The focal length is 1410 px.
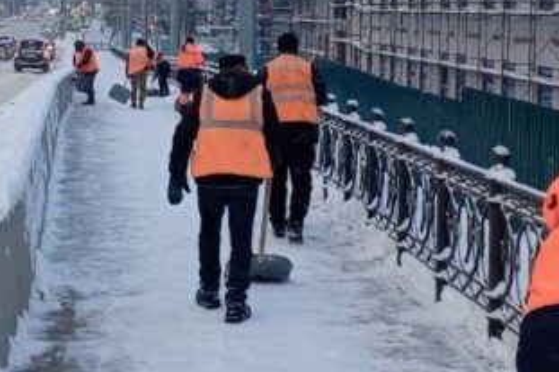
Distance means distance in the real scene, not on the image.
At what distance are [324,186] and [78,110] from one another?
60.9 ft

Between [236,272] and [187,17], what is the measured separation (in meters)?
68.2

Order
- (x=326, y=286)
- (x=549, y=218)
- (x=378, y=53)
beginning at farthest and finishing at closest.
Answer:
(x=378, y=53), (x=326, y=286), (x=549, y=218)

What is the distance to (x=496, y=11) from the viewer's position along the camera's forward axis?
34.4 meters

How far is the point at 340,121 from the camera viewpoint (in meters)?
14.3

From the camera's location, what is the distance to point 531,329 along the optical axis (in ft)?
12.9

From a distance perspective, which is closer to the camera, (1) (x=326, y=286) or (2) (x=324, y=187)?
(1) (x=326, y=286)

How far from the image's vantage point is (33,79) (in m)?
51.6

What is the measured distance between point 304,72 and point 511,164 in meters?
7.24

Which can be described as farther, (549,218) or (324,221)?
(324,221)

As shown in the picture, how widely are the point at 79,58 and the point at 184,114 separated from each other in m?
28.4

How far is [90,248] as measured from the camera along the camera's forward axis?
38.8 feet

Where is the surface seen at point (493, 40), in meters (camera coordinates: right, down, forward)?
(5.40, -3.68, 35.61)

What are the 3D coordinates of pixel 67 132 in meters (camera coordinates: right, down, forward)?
(-3.84, -0.98, 25.58)

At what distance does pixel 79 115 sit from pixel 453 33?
12.8 meters

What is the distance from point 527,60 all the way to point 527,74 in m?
0.88

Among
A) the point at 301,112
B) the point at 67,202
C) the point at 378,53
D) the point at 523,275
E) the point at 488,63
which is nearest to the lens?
the point at 523,275

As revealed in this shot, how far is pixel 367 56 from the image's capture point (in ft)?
169

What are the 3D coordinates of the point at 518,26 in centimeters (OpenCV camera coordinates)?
(567, -380, 3345)

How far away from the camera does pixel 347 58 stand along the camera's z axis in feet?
184

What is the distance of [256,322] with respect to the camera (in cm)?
889

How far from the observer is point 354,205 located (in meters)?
13.3
